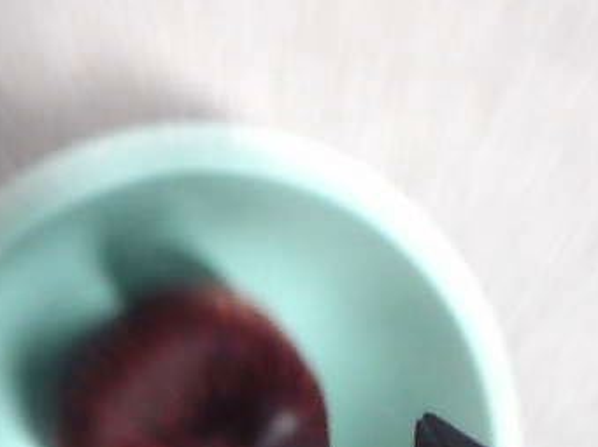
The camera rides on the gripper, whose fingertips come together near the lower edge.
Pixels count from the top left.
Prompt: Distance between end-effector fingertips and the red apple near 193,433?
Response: roughly 18 millimetres

